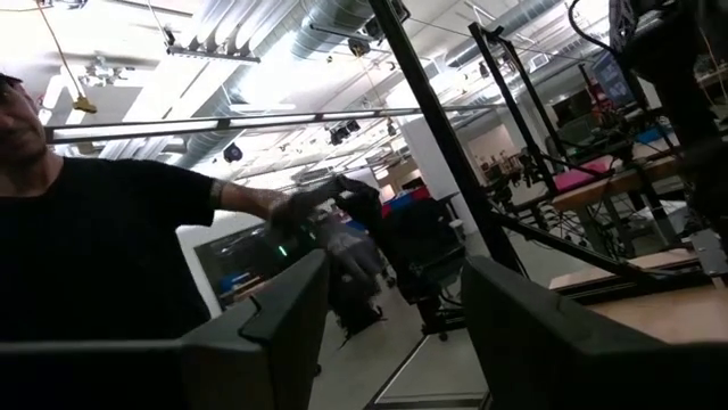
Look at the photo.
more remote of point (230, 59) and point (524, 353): point (230, 59)
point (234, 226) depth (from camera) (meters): 5.38
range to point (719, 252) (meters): 0.62
